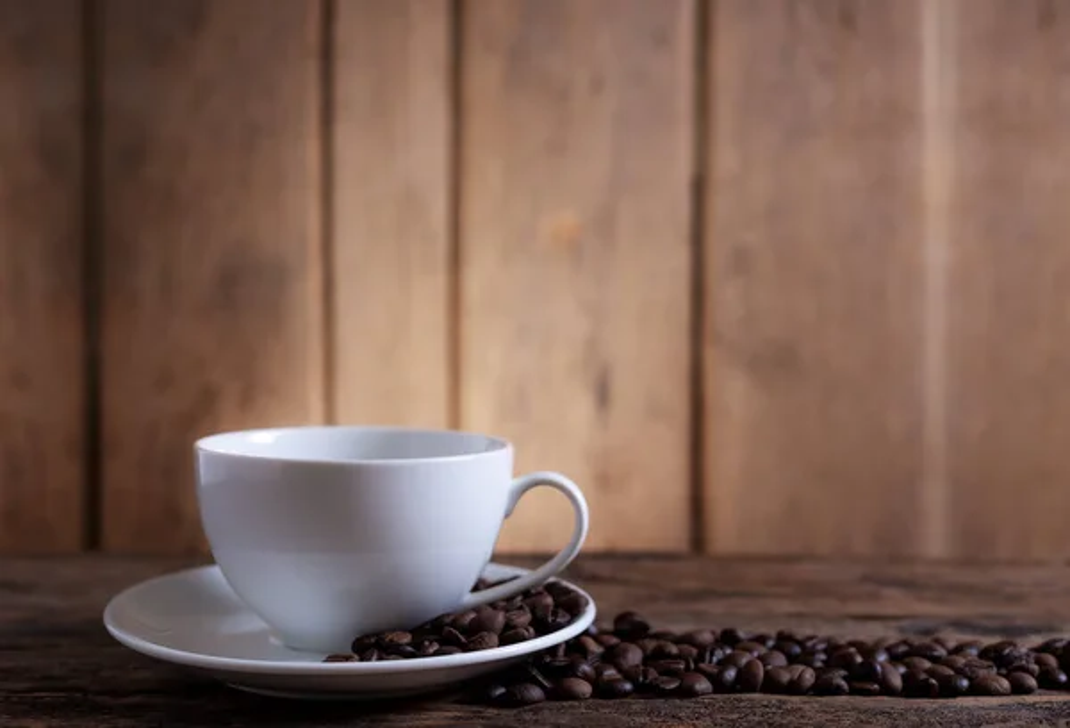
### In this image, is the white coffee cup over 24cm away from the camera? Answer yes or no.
yes

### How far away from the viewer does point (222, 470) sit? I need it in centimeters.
~52.3cm

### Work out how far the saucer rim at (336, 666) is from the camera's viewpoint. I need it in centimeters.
~47.3cm

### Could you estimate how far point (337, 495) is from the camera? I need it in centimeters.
~50.7cm

